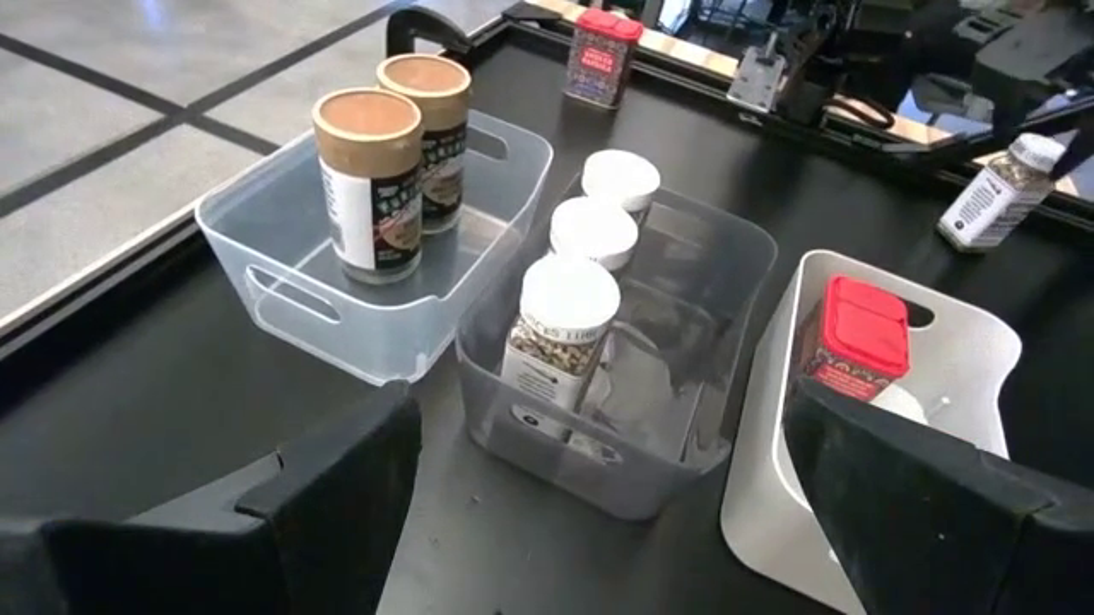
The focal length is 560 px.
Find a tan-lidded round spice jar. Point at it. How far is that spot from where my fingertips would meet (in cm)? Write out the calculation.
Where the fingertips would meet: at (603, 408), depth ≈ 11.0 cm
Tan-lidded round spice jar: at (366, 118), depth ≈ 31.6 cm
Ahead = object depth - fingertip depth = 31.6 - 11.0 = 20.6 cm
Right of the fingertips ≈ -11.6 cm
Down from the fingertips ≈ -13.0 cm
Total distance = √(ahead² + right² + down²) = √(20.6² + (-11.6)² + (-13.0)²) = 27.0 cm
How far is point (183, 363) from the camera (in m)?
0.32
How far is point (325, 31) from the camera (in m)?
2.36
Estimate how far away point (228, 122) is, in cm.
180.6
